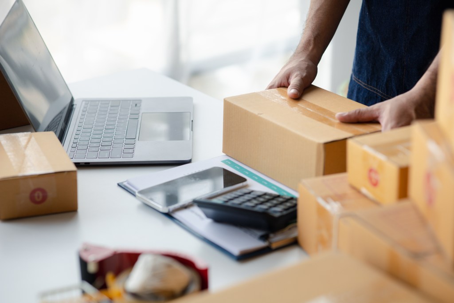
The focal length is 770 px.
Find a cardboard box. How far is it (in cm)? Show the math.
Position in the image: (290, 133)
Edge pixels: (224, 130), (379, 129)
Apparent span = √((379 − 224)² + (130 − 129)²) = 155 px
Physical span ≈ 24.7 cm
Distance from the camera = focal length × physical span / apparent span = 770 × 24.7 / 155 = 122.7 cm
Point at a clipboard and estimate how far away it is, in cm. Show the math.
Position in the image: (216, 230)
Edge pixels: (119, 182), (294, 242)
Apparent span = √((294 − 119)² + (242 − 182)²) = 185 px
Physical span ≈ 26.3 cm
Distance from the camera = focal length × physical span / apparent span = 770 × 26.3 / 185 = 109.5 cm
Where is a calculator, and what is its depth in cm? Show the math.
Position in the image: (250, 209)
Edge pixels: (194, 202), (296, 212)
Apparent span = √((296 − 194)² + (212 − 202)²) = 102 px
Physical span ≈ 14.3 cm
Distance from the camera = focal length × physical span / apparent span = 770 × 14.3 / 102 = 108.0 cm
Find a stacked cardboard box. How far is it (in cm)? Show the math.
Position in the image: (380, 165)
Edge pixels: (377, 200), (383, 133)
Apparent span = √((383 − 377)² + (200 − 133)²) = 67 px
Physical span ≈ 8.8 cm
Distance from the camera = focal length × physical span / apparent span = 770 × 8.8 / 67 = 101.1 cm
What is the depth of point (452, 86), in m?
0.86
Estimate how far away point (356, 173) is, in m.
1.03
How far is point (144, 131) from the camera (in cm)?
140.8
